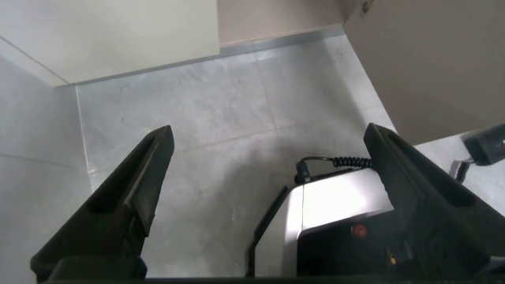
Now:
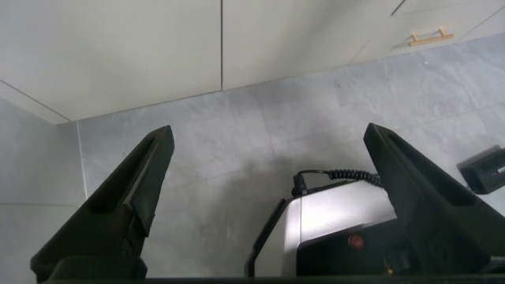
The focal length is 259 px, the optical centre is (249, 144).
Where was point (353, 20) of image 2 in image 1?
out of view
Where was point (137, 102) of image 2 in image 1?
[135, 65]
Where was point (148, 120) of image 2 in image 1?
[147, 86]
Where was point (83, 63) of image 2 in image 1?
[76, 15]
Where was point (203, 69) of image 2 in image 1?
[199, 28]
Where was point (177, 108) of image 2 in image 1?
[176, 75]
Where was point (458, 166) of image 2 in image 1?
[462, 138]
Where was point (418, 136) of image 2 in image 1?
hidden
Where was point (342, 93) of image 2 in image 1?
[344, 62]
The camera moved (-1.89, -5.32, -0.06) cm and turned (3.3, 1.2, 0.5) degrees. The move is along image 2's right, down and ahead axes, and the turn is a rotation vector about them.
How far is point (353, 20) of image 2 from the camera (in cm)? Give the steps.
In image 1: out of view, so can't triangulate
Depth ≈ 57.8 cm
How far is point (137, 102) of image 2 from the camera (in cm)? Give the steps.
In image 1: (135, 65)
Lens distortion: small
Without the rotation = (135, 65) rotated by (-3.3, -1.2, -0.5) degrees = (130, 81)
Disparity in y = 81 − 102 = -21 px
Pixels from centre = 81 − 144 = -63 px
Depth = (focal length × move down − pixels from centre × move ahead) / disparity = (259 × (-5.32) − (-63) × (-0.06)) / (-21) = (-1377.88 − 3.78) / (-21) = -1381.66 / (-21) = 65.8 cm
